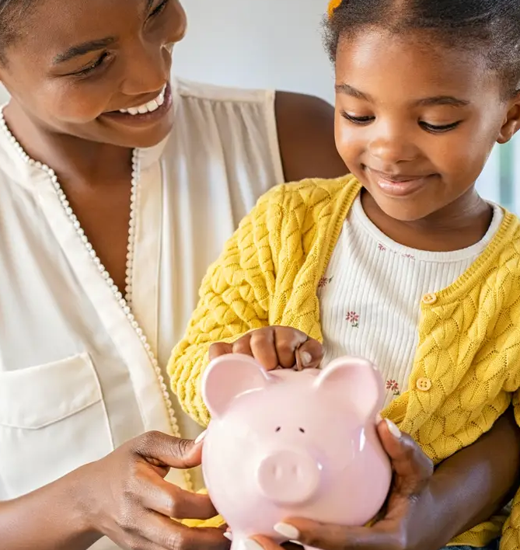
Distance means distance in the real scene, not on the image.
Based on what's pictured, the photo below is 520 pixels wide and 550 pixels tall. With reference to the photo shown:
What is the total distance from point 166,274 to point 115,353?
133mm

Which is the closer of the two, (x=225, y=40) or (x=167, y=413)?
(x=167, y=413)

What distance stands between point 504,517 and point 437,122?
19.4 inches

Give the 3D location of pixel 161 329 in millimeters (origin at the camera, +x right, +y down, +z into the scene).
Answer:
(-138, 76, 1509)

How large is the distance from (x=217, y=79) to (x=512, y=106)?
490 cm

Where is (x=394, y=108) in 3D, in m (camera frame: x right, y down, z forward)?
(0.14, -0.18, 1.13)

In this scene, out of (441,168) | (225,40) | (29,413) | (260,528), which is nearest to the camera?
(260,528)

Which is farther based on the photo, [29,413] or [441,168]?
[29,413]

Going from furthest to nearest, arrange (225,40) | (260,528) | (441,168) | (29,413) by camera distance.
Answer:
(225,40)
(29,413)
(441,168)
(260,528)

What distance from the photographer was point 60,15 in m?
1.27

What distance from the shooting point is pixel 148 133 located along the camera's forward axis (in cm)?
138

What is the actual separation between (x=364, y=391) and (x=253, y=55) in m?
5.33

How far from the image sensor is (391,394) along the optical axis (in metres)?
1.23

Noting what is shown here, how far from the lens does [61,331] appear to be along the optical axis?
148 cm

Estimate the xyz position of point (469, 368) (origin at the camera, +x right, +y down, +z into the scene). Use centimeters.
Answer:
(23, 10, 122)

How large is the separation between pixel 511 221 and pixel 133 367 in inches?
21.2

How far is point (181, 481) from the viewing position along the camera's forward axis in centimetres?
145

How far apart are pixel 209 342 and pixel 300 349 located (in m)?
0.20

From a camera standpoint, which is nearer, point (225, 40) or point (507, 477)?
point (507, 477)

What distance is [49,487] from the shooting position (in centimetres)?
129

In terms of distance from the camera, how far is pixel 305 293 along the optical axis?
126cm

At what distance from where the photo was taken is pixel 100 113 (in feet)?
4.42

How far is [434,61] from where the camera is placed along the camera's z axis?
1.13 m
